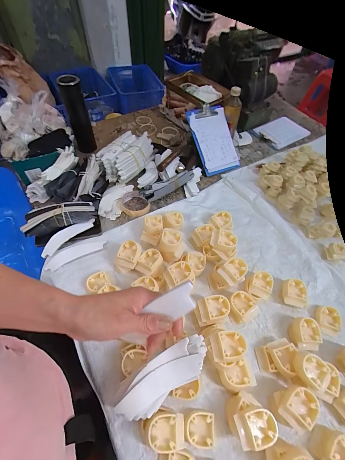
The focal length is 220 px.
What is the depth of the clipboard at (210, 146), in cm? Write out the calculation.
Edge pixels: (201, 109), (221, 173)
Actual span ~ 24.1 cm
Apparent span = sqrt((221 - 201)**2 + (173 - 109)**2) = 67 px
Depth = focal length * actual span / apparent span = 220 * 24.1 / 67 = 79.1 cm
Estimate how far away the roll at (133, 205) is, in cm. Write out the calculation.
Edge pixels: (120, 204), (150, 204)
Actual span ~ 8.9 cm
Apparent span = 150 - 120 = 30 px
Depth = focal length * actual span / apparent span = 220 * 8.9 / 30 = 65.3 cm
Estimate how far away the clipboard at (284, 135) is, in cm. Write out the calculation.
Edge pixels: (251, 132), (310, 134)
Actual span ~ 26.3 cm
Apparent span = sqrt((310 - 251)**2 + (134 - 132)**2) = 59 px
Depth = focal length * actual span / apparent span = 220 * 26.3 / 59 = 98.1 cm
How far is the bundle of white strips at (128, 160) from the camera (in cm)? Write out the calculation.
Edge pixels: (105, 172), (151, 140)
Actual span ~ 18.8 cm
Apparent span = sqrt((151 - 105)**2 + (172 - 140)**2) = 56 px
Depth = focal length * actual span / apparent span = 220 * 18.8 / 56 = 73.9 cm
